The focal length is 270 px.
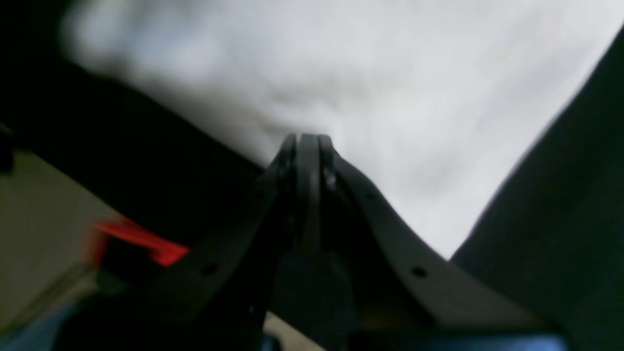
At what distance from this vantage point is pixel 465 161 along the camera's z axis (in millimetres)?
147

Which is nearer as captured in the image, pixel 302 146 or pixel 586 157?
pixel 302 146

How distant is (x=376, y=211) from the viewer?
0.244 ft

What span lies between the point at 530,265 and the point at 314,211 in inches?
5.66

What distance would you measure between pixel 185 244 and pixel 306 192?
10.3cm

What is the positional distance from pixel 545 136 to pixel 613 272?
0.302ft

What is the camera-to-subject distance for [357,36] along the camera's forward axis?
142 millimetres

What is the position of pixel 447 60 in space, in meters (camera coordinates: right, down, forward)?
(0.071, -0.061, 0.141)

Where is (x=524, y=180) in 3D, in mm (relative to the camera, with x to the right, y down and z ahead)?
(117, 2, 147)

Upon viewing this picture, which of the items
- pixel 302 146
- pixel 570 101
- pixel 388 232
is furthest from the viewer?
pixel 570 101

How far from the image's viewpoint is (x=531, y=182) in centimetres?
14.7

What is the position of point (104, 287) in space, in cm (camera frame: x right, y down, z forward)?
(-12.2, 6.6, 15.5)

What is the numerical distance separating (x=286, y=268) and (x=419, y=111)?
115 millimetres

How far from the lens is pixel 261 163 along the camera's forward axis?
15.0 centimetres

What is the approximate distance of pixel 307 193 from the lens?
0.091 metres

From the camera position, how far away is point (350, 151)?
148mm

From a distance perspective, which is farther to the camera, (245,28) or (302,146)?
(245,28)

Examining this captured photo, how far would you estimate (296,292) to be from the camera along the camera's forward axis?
0.514 ft

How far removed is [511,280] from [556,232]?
0.037 m

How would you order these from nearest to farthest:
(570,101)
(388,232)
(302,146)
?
(388,232) → (302,146) → (570,101)

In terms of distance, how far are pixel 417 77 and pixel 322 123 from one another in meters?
0.056

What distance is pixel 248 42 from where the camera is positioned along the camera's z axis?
0.143 metres

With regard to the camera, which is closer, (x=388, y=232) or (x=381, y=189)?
(x=388, y=232)
